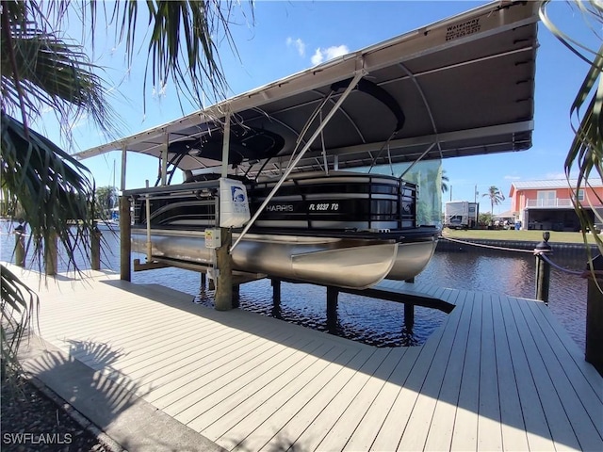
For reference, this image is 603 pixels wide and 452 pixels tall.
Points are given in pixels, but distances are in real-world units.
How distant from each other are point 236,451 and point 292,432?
32 centimetres

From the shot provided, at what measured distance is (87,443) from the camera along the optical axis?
1.66m

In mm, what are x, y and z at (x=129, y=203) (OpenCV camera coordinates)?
(-3231, -416, 6055)

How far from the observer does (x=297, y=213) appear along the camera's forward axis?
4.00 meters

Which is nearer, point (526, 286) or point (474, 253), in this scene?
point (526, 286)

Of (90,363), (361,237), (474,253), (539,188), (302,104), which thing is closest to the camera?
(90,363)

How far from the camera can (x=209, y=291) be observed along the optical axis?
731 centimetres

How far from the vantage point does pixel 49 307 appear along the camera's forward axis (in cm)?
407

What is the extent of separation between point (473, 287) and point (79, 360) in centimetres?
932

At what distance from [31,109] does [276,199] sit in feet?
9.45

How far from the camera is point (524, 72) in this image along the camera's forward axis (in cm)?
302

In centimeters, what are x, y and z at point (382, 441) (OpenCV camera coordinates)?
(43, 115, 173)

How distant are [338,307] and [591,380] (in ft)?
13.8

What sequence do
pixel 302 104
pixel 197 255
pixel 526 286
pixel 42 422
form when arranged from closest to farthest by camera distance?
pixel 42 422 → pixel 302 104 → pixel 197 255 → pixel 526 286

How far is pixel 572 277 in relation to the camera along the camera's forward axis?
415 inches

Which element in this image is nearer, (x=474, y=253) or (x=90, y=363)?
(x=90, y=363)

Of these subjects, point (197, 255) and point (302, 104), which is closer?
point (302, 104)

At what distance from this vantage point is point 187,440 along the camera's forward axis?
5.60 ft

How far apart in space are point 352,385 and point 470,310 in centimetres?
271

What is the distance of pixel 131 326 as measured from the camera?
3.46 metres

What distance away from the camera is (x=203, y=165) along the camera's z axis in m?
7.25

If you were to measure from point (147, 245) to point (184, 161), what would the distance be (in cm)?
228

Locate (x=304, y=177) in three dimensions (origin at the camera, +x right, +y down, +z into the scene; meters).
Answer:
(0.04, -0.59, 3.88)
